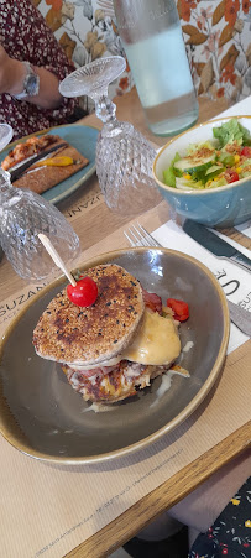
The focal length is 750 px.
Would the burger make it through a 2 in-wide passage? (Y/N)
N
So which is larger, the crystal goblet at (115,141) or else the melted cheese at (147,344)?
the crystal goblet
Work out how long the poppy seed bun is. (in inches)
3.7 in
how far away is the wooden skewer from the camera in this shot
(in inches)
22.1 in
